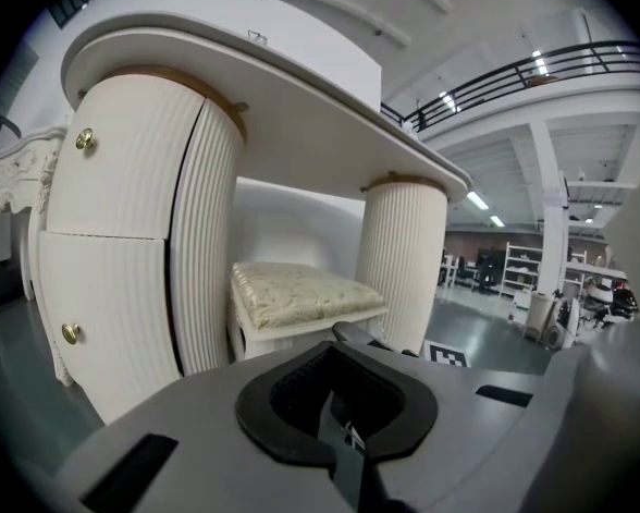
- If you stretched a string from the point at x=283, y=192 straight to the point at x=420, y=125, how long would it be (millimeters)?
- 3925 mm
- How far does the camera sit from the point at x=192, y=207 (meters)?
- 0.202 m
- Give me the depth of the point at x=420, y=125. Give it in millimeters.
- 2632 mm
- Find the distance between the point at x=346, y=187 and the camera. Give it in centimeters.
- 57.6 cm
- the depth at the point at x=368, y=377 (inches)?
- 2.6 in
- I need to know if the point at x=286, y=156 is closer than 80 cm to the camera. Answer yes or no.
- yes
